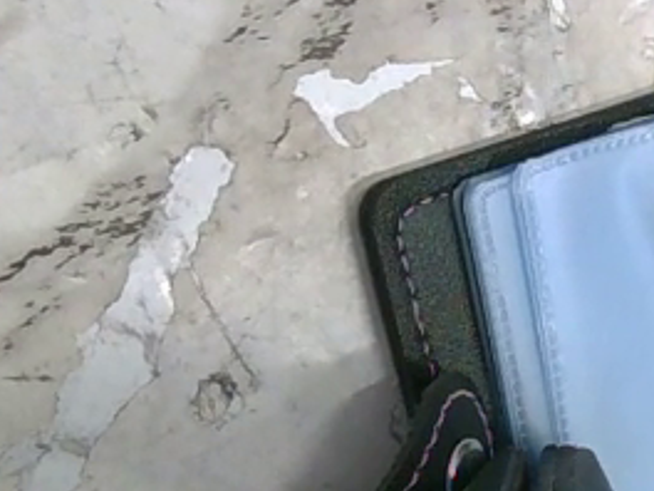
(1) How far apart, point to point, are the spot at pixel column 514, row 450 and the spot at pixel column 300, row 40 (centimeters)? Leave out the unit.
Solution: 5.8
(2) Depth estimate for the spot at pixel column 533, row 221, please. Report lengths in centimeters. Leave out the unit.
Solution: 13.8
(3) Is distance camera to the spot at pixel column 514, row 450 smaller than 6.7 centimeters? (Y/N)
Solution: N
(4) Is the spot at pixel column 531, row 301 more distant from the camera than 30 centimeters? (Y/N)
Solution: N
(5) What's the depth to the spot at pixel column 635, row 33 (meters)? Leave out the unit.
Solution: 0.151
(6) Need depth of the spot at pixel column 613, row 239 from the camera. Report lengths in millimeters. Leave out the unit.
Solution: 144
